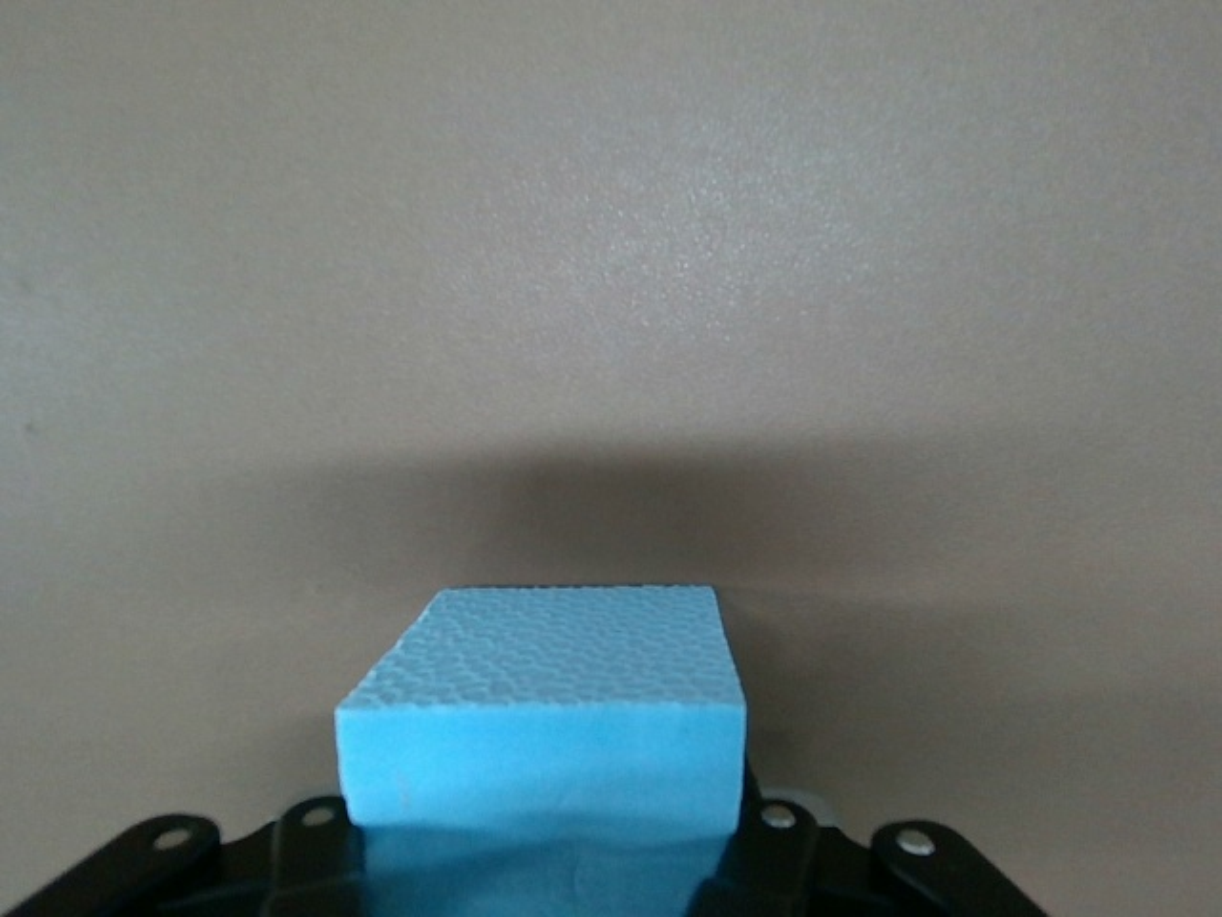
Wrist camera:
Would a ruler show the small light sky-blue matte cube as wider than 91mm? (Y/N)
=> N.
